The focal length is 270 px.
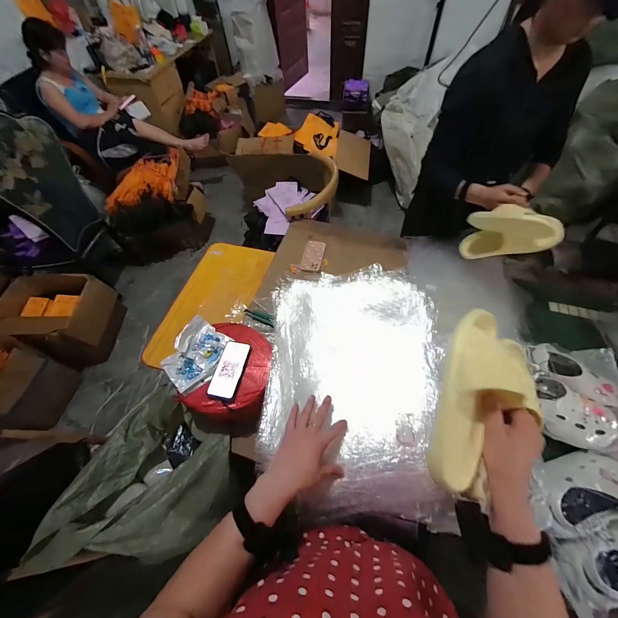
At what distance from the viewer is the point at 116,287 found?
2.050m

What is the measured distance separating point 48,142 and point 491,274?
2139 mm

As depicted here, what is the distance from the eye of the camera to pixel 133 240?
199.5cm

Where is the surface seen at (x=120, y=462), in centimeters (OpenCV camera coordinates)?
(-59.0, 48.1, 84.7)

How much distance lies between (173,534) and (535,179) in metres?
1.626

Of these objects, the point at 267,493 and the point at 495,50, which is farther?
the point at 495,50

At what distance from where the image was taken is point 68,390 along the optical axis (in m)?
1.634

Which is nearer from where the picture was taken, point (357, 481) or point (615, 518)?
point (357, 481)

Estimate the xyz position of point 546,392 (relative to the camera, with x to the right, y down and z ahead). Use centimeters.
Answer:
(63.4, 22.3, 74.1)

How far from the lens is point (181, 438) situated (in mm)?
848

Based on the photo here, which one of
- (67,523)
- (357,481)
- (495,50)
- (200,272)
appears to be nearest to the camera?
(357,481)

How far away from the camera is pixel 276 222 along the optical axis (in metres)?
1.503

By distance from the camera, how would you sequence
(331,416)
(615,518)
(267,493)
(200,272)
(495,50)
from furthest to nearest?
(200,272), (495,50), (615,518), (331,416), (267,493)

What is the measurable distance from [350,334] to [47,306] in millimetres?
1918

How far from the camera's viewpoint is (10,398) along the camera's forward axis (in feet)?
4.453

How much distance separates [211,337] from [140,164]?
6.043ft

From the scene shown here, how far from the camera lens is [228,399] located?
71.8 cm

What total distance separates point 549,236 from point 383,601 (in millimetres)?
983

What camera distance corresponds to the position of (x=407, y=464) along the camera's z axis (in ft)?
1.566

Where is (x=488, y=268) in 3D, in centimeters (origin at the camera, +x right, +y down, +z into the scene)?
(68.8, -15.5, 106.7)

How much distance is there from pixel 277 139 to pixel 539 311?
6.921 ft

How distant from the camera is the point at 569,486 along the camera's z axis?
0.631 meters
